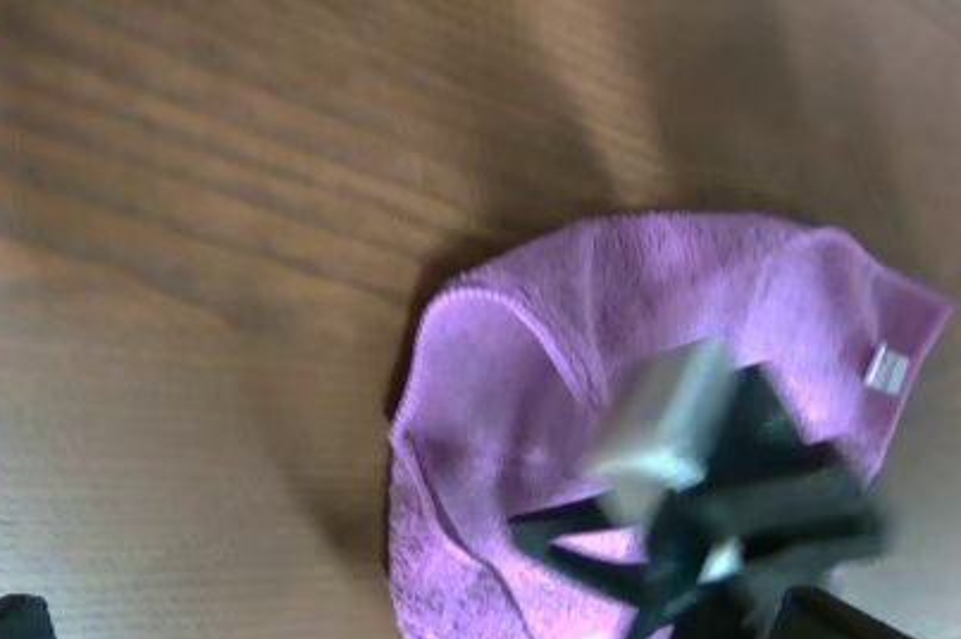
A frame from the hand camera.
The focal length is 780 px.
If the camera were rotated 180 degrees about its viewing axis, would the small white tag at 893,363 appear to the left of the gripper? Yes.
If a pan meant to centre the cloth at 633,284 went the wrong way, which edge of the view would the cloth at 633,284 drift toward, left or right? Right.
